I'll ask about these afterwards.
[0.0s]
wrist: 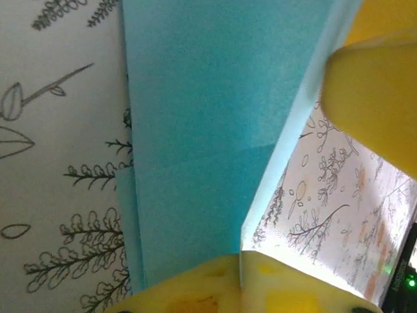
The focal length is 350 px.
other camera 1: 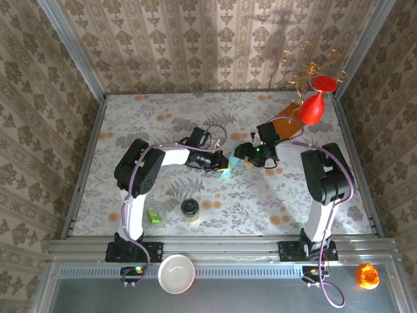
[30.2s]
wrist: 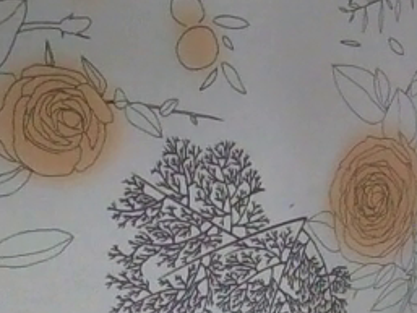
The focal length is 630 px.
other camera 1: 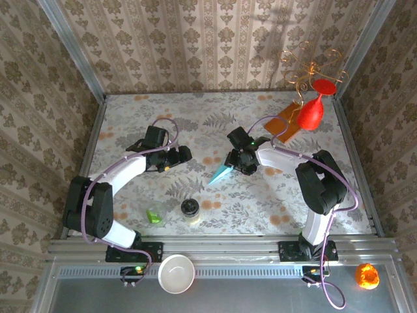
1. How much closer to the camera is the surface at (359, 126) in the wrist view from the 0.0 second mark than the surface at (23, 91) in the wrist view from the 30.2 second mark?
76 mm.
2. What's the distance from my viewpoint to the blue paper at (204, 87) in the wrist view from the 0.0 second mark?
80 mm.
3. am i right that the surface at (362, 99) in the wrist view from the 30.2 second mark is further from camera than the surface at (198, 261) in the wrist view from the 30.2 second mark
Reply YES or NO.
YES.
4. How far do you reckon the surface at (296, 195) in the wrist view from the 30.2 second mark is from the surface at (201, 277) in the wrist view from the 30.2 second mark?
38 mm.
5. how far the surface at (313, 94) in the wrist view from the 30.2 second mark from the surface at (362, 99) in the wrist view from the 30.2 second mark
19 mm.
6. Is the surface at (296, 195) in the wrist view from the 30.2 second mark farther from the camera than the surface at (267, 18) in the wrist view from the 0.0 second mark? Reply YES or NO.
YES.
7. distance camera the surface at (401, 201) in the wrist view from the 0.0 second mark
360 mm.
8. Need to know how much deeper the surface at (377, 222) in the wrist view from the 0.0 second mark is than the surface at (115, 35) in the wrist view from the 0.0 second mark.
214 mm.
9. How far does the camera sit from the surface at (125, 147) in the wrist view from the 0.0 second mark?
80 mm.
